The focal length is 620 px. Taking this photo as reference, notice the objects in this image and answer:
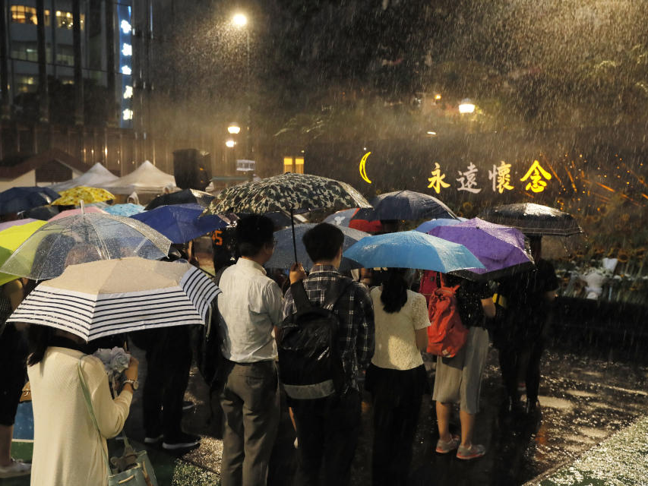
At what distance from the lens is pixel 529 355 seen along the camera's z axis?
20.9 feet

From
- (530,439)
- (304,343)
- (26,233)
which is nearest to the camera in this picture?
(304,343)

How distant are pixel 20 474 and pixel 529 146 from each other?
11.0 m

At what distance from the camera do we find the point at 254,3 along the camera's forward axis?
1090 inches

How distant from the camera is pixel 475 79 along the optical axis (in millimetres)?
20478

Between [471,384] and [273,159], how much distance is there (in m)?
28.3

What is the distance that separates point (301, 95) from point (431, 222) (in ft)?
65.3

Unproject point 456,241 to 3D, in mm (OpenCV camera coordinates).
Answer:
(1131, -16, 5356)

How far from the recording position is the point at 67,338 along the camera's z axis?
2919 millimetres

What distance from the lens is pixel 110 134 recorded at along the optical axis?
30.7 m

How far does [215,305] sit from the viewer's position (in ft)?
13.7

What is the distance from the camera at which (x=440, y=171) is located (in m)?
14.7

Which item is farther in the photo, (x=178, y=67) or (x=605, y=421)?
(x=178, y=67)

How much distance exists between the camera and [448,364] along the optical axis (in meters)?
5.39

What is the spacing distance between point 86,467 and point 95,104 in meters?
30.9

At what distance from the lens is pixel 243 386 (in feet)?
13.2

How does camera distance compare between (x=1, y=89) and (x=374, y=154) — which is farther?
(x=1, y=89)

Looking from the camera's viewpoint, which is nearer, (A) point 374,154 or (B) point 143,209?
(B) point 143,209

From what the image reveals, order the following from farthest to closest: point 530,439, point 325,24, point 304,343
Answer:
point 325,24 > point 530,439 > point 304,343

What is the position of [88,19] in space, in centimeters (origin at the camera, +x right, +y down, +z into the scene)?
(-1183, -1123, 3116)

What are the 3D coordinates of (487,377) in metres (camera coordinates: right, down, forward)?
(2.10, 1.72, 8.04)

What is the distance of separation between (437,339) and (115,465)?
2.79m

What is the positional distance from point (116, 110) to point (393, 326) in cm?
3066
